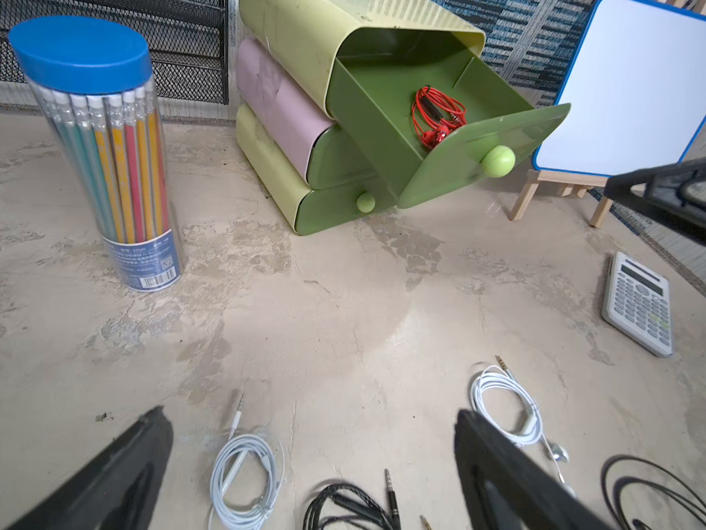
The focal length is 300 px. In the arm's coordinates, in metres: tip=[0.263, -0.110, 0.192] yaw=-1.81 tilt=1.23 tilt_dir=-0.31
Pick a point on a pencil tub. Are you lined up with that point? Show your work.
Pencil tub: pixel (85, 62)
Going straight down, the gripper lands at: (269, 497)
Error right in the image ≈ -0.130 m
Error up in the image ≈ 0.150 m
Image right, in the arm's axes = (cos(yaw), sin(yaw)) = (cos(-1.81), sin(-1.81)) = (-0.237, -0.972)
Image up, in the arm's axes = (-sin(yaw), cos(yaw)) = (0.972, -0.237)
Move = error right × image right + error up × image up = -0.130 × (-0.237, -0.972) + 0.150 × (0.972, -0.237) = (0.177, 0.091) m
Goal = tip + move = (0.263, -0.110) + (0.177, 0.091) = (0.440, -0.019) m
Length of the move = √(0.177² + 0.091²) = 0.199 m
Lined up (within 0.02 m)? 0.199 ≥ 0.02, so no
